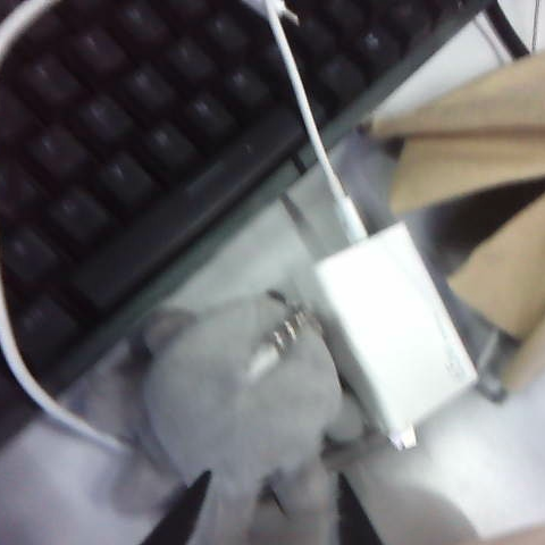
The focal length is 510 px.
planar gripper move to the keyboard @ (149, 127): 5.2 centimeters to the left; 3.7 centimeters up
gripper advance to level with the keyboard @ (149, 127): 11.4 centimeters
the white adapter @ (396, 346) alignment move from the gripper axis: 3.5 centimeters to the right; 3.4 centimeters down
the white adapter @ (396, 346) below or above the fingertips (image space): above
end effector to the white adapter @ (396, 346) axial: 8.6 centimeters
